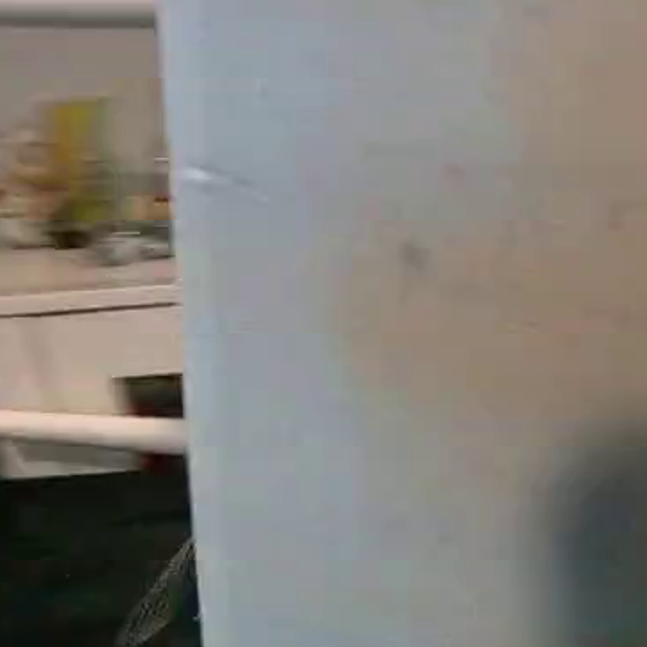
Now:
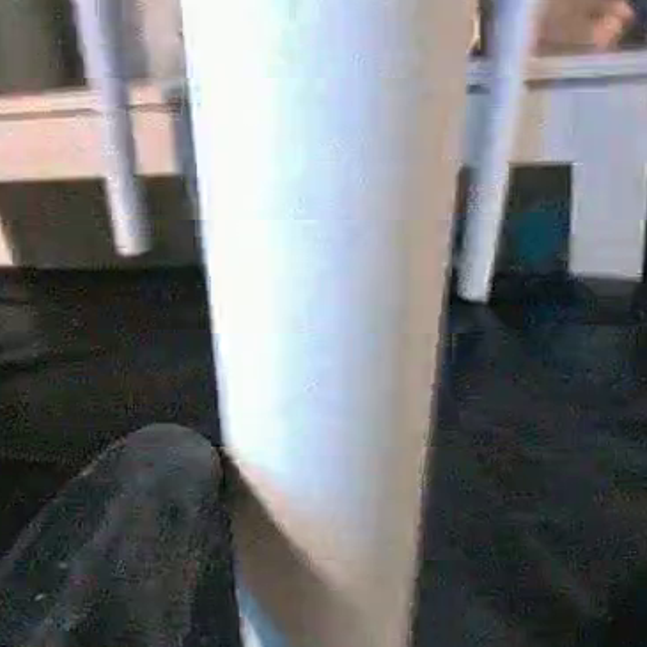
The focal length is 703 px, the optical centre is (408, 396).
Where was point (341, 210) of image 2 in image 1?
moved
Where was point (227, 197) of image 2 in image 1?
moved
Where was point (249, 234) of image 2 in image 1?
moved
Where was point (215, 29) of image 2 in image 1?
moved
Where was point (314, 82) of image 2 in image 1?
moved
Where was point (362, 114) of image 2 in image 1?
moved
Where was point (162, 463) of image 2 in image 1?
on the gripper
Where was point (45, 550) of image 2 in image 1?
on the gripper
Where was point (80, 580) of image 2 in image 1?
on the gripper
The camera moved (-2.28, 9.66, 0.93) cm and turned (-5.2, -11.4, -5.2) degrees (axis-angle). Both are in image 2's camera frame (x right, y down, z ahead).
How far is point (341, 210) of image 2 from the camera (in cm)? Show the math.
Same point in image 1: it moved, so can't triangulate
Depth ~ 8.3 cm
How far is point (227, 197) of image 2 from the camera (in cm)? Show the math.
Same point in image 1: it moved, so can't triangulate
Depth ~ 8.5 cm
